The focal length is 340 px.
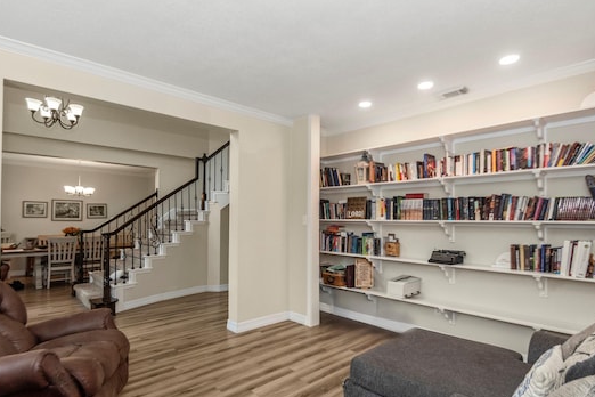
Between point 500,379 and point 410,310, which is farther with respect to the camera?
point 410,310

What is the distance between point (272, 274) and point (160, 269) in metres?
2.38

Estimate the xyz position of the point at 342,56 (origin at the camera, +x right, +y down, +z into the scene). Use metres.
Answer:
(0.37, -1.15, 2.77)

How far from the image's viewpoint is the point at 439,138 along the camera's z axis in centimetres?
350

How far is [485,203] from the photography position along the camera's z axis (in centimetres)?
316

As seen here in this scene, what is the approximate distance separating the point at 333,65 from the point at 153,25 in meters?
1.41

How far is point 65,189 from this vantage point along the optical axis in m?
8.24

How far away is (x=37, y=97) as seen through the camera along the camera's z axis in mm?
4751

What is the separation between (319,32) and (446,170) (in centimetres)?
191

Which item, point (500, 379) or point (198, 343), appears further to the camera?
point (198, 343)

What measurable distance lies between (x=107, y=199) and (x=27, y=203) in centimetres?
169

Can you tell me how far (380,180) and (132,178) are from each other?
825 cm

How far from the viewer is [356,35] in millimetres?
2464

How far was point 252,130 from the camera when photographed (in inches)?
165

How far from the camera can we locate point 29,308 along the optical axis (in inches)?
206

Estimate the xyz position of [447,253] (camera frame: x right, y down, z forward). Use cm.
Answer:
(156, 57, 341)

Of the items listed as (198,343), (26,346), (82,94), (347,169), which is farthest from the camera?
(347,169)

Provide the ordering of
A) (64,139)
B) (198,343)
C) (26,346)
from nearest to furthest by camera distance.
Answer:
(26,346), (198,343), (64,139)

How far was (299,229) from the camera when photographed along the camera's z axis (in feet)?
14.3

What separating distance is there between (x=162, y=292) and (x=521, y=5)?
19.0ft

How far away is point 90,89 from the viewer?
9.76ft

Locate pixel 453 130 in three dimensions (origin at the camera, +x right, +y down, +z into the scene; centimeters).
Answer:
(171, -74, 364)

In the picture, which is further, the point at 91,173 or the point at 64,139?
the point at 91,173
